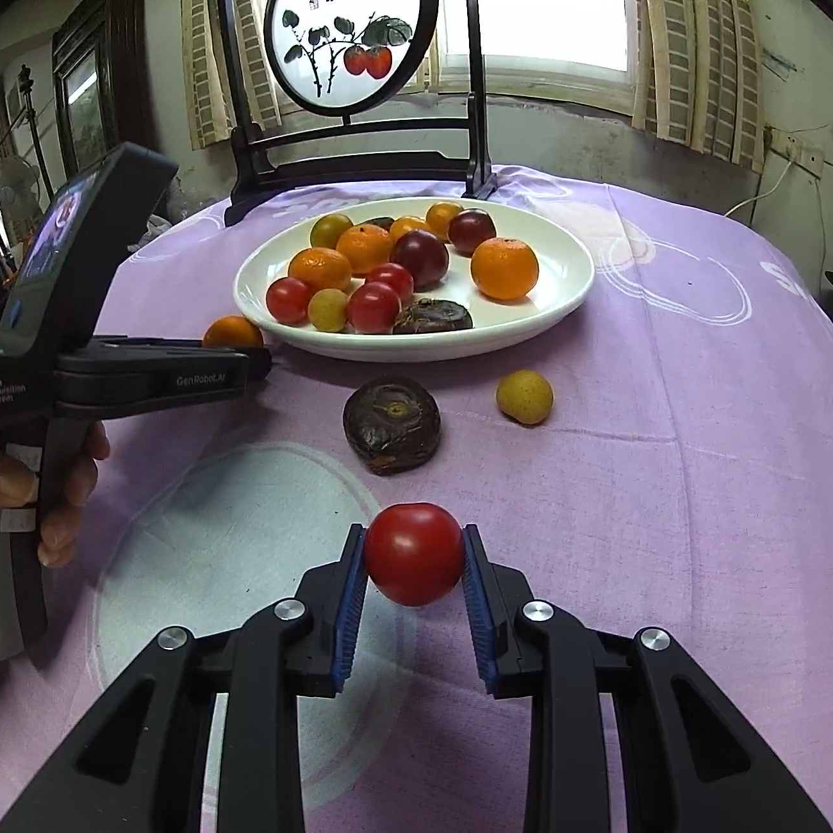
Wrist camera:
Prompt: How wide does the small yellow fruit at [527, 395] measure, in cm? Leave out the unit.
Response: 2.8

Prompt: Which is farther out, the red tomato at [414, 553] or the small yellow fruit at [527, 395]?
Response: small yellow fruit

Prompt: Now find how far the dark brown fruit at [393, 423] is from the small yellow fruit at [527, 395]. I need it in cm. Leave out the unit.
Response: 6.3

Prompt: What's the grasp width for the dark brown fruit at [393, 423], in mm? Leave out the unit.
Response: 42

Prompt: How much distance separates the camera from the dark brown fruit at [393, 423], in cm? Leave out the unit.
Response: 16.5

